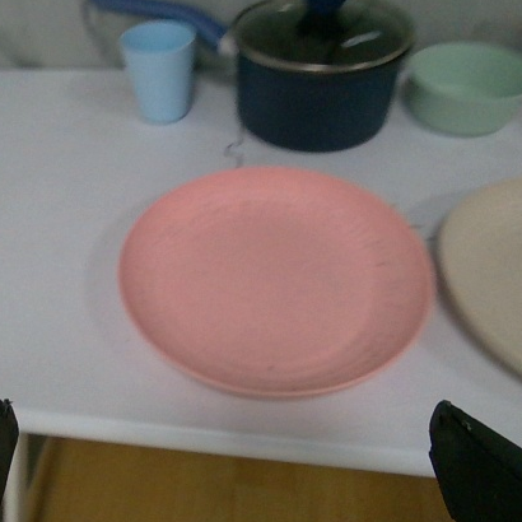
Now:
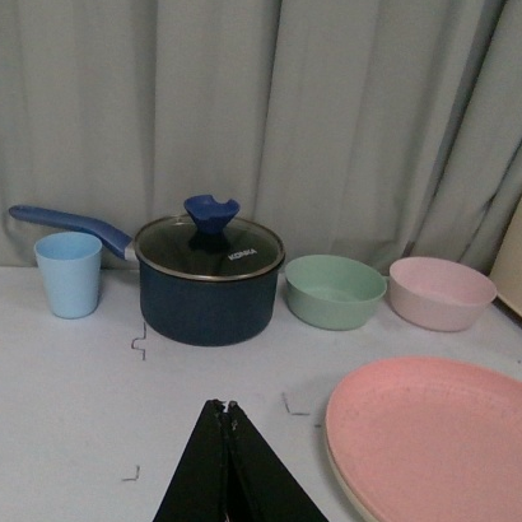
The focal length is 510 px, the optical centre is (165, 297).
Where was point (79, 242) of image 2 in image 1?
[169, 33]
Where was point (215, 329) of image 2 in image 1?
[321, 132]
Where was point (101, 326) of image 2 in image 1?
[193, 132]
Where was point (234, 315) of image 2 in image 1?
[345, 115]
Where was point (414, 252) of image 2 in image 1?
out of view
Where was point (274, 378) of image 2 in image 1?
[383, 188]
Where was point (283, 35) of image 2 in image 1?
out of view
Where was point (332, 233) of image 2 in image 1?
[479, 12]
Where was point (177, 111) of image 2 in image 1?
out of view
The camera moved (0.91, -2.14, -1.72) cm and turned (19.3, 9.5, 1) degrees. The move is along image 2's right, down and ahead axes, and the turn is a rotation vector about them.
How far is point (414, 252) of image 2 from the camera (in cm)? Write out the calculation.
In image 1: out of view, so can't triangulate
Estimated depth ≈ 67.3 cm
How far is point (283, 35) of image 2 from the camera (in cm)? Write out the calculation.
In image 1: out of view, so can't triangulate
Estimated depth ≈ 51.0 cm
